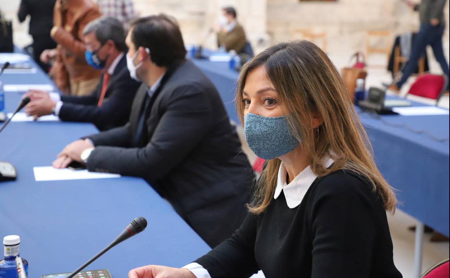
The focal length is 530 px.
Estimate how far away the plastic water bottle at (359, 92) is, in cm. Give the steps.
Endpoints: (359, 78), (357, 104)
Actual span ≈ 16.7 cm
Span in pixels = √((359 − 357)² + (104 − 78)²) = 26 px
Depth = focal length × actual span / span in pixels = 530 × 16.7 / 26 = 340.4 cm
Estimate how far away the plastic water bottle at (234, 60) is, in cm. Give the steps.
Endpoints: (234, 50), (235, 70)
Actual span ≈ 19.9 cm
Span in pixels = √((235 − 234)² + (70 − 50)²) = 20 px
Depth = focal length × actual span / span in pixels = 530 × 19.9 / 20 = 527.4 cm
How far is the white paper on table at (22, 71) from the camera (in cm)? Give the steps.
Endpoints: (4, 70), (37, 70)
Actual span ≈ 29.5 cm
Span in pixels = 37 − 4 = 33 px
Depth = focal length × actual span / span in pixels = 530 × 29.5 / 33 = 473.8 cm
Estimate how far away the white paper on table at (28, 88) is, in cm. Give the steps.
Endpoints: (3, 88), (54, 87)
Actual span ≈ 36.8 cm
Span in pixels = √((54 − 3)² + (88 − 87)²) = 51 px
Depth = focal length × actual span / span in pixels = 530 × 36.8 / 51 = 382.4 cm
